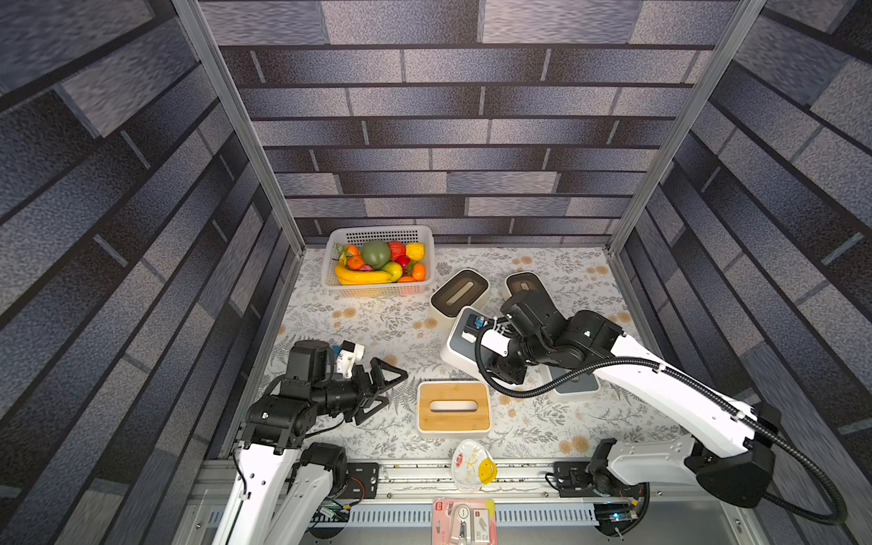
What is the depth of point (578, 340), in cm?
46.9
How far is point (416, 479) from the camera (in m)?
0.769
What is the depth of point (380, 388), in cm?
57.5
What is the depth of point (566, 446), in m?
0.808
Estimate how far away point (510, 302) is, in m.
0.560
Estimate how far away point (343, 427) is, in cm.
83.3
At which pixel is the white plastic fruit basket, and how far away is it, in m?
(360, 260), 1.100 m
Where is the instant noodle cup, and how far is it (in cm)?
(473, 468), 69.1 cm
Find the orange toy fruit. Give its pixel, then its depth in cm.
(418, 271), 108.5 cm
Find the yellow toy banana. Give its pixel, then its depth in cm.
(345, 277), 102.0 cm
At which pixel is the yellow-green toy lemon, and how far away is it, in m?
(393, 267), 1.061 m
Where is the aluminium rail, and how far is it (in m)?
(516, 473), 0.781 m
